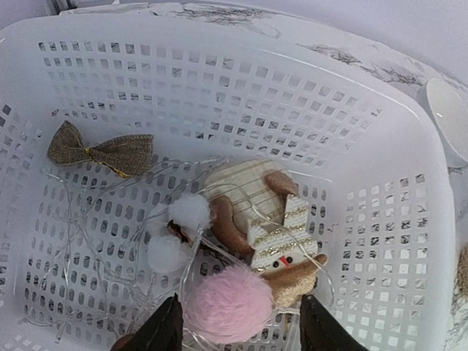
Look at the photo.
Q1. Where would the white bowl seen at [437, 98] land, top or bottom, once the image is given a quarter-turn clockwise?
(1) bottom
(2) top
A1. 1

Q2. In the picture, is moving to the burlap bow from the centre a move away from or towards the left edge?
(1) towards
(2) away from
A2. 1

